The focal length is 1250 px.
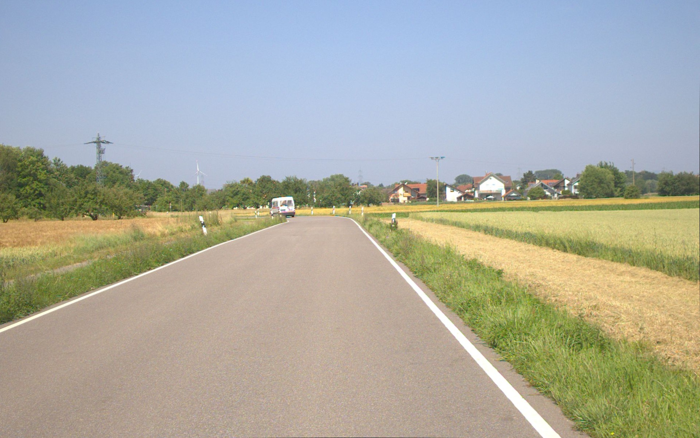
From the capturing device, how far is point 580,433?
26.6 ft

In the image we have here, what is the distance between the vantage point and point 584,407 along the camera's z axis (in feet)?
28.7

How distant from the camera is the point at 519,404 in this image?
916cm

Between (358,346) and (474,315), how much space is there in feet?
11.0

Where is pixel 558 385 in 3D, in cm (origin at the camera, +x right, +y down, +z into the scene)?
(163, 131, 968)

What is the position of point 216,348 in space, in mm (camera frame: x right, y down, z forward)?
(-1324, 1338, 12615)

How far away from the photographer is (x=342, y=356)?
12.0 meters

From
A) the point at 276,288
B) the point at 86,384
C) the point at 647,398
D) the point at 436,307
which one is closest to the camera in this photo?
the point at 647,398

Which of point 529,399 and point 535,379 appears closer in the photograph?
point 529,399

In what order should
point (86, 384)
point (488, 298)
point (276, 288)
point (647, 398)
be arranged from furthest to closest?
point (276, 288) > point (488, 298) > point (86, 384) > point (647, 398)

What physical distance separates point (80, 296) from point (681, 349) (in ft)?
34.7

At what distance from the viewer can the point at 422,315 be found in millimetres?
16154

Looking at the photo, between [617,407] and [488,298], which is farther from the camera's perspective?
[488,298]

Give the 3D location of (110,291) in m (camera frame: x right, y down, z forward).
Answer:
(-4.14, 1.34, 21.81)

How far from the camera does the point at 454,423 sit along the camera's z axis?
27.7 feet

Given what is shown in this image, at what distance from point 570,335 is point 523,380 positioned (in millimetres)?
1266

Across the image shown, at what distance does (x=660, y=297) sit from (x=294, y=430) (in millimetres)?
15433

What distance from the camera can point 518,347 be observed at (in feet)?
39.0

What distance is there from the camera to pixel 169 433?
805cm

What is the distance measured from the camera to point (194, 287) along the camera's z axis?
21702 millimetres

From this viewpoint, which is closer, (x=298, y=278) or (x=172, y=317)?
(x=172, y=317)

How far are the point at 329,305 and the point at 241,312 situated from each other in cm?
159

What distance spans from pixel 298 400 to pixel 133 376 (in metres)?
1.96
